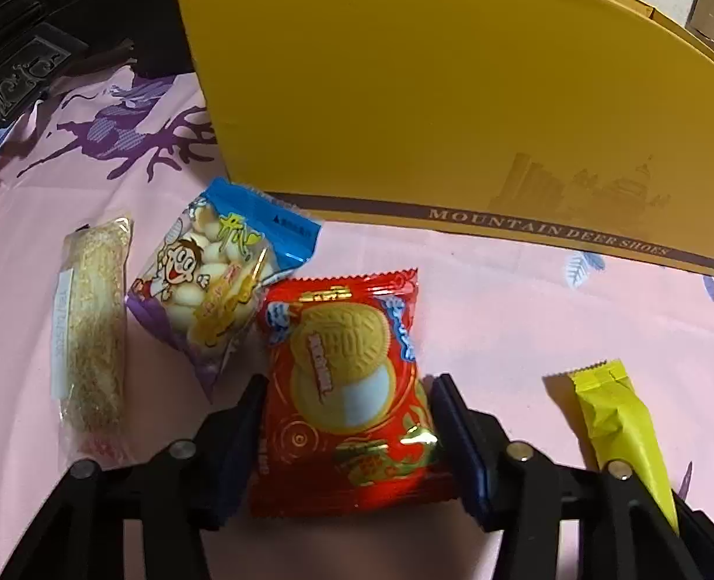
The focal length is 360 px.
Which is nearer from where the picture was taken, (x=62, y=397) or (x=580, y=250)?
(x=62, y=397)

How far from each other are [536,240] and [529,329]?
46 millimetres

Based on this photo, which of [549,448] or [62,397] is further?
[549,448]

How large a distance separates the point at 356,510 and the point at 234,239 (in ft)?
0.327

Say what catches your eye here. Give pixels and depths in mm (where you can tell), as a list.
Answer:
- yellow shoe box (467, 94): 99 mm
- red biscuit packet (344, 386): 102 mm
- clear sesame bar (93, 322)

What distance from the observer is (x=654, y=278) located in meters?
0.153

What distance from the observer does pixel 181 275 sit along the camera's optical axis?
12.4cm

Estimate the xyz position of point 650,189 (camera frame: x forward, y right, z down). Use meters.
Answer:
(0.111, 0.126, -0.043)

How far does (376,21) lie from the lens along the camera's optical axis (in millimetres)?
82

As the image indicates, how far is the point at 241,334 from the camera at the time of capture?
118 mm

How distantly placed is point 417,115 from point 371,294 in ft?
0.208

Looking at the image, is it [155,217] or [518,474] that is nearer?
[518,474]

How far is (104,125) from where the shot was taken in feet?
0.707

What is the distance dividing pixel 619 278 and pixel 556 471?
5.26 inches

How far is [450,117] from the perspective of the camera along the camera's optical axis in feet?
0.354

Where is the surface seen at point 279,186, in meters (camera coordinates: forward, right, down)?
(0.149, -0.033, -0.045)

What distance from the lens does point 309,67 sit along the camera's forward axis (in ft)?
0.322

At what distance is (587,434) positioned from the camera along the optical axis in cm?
11.5
